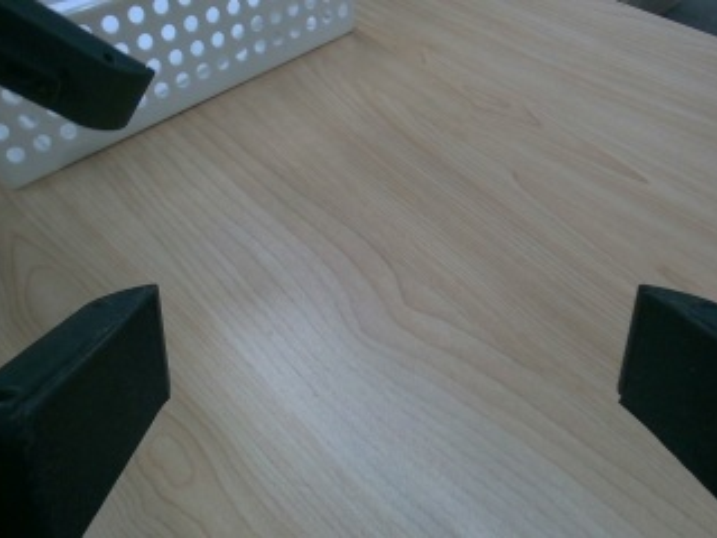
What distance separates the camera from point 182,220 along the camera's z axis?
0.862 ft

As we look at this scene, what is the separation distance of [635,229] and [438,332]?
12.6 cm

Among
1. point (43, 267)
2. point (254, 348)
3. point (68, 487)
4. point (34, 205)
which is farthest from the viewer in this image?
point (34, 205)

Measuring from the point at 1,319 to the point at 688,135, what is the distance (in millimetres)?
397

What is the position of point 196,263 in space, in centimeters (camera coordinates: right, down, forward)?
(-8.2, -0.3, 24.5)

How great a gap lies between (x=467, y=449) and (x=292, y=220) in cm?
14.3

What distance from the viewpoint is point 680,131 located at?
306 mm

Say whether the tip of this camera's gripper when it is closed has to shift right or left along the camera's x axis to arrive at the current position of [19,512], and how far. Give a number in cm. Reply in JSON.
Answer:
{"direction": "left", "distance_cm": 4.7}

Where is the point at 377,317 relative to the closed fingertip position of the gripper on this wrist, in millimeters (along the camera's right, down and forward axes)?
(2, 16, 114)

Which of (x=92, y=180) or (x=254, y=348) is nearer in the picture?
(x=254, y=348)

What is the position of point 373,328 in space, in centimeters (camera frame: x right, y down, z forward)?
(0.7, 2.7, 22.2)

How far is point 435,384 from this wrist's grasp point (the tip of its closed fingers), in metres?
0.106

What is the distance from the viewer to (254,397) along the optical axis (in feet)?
0.665

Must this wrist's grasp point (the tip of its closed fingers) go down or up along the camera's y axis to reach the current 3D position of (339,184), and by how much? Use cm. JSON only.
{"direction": "up", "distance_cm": 5.4}

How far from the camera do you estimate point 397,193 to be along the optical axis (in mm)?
274

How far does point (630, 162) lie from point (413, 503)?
23.3 centimetres

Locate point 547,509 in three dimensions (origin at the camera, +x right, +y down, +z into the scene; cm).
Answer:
(6.9, 8.8, 17.7)

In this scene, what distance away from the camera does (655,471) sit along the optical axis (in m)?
0.185

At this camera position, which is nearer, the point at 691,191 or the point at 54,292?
the point at 54,292

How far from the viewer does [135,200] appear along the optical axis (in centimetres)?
27.2

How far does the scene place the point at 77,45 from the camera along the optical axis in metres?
0.118

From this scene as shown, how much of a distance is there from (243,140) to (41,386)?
0.264 m

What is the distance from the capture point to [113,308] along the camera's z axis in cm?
8.0

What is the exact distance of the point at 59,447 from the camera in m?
0.060

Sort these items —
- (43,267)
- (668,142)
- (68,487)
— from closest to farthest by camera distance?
(68,487)
(43,267)
(668,142)

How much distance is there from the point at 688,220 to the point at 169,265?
0.274 metres

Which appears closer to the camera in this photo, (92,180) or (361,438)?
(361,438)
